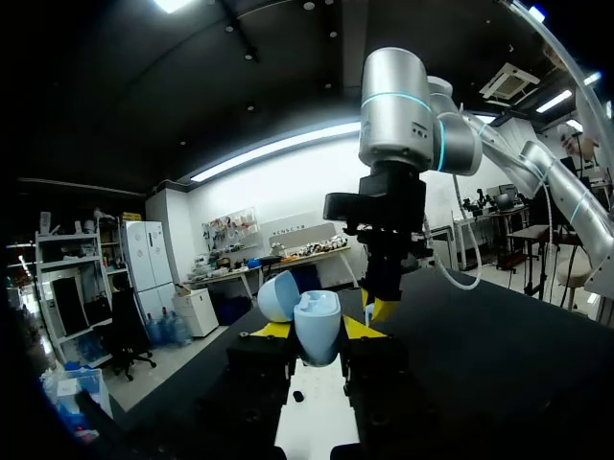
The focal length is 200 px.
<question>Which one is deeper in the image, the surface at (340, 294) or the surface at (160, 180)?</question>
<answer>the surface at (160, 180)</answer>
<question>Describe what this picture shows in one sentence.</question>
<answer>A gripper with yellow-tipped fingers is near two pale cup-like objects on a dark table, with a silver robot arm above and a workshop-like room behind.</answer>
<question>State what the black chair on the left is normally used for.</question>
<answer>Sitting on</answer>
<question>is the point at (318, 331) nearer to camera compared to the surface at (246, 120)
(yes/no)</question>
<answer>yes</answer>
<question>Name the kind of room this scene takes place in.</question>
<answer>A lab or workshop</answer>
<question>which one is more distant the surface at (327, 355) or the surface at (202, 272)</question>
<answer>the surface at (202, 272)</answer>
